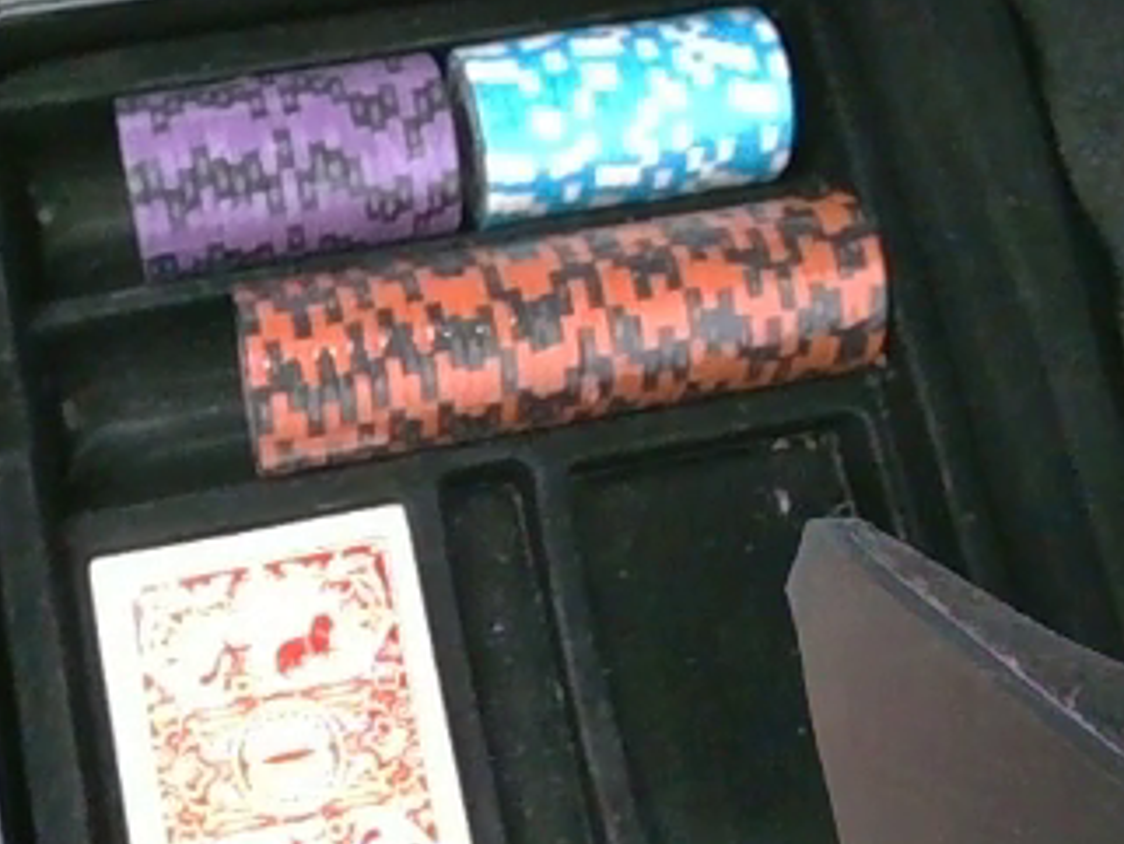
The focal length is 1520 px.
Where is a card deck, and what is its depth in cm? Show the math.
Location: (271, 670)
Edges: (124, 795), (448, 736)
Span in pixels = sqrt((448 - 124)**2 + (795 - 736)**2) = 329 px
Physical span ~ 6.5 cm
Distance = focal length * physical span / span in pixels = 1520 * 6.5 / 329 = 30.0 cm
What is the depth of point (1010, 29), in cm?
31.5
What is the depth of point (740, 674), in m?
0.330
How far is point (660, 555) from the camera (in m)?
0.335
